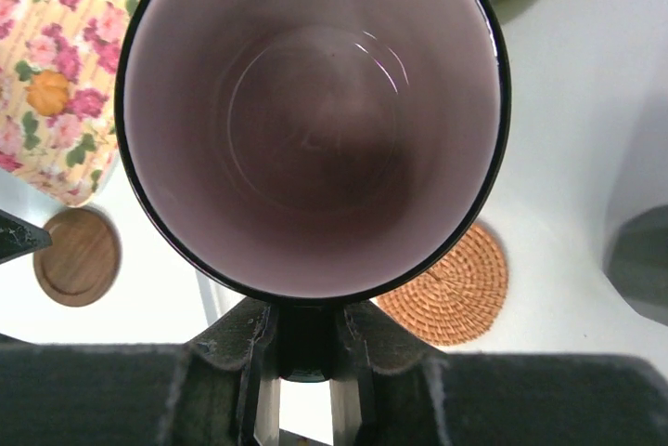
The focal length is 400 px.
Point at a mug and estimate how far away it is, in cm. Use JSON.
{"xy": [310, 149], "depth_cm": 13.5}
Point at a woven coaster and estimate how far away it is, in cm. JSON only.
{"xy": [458, 283], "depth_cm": 29.5}
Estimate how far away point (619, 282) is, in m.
0.266
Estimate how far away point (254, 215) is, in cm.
12.2
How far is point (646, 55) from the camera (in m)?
0.280
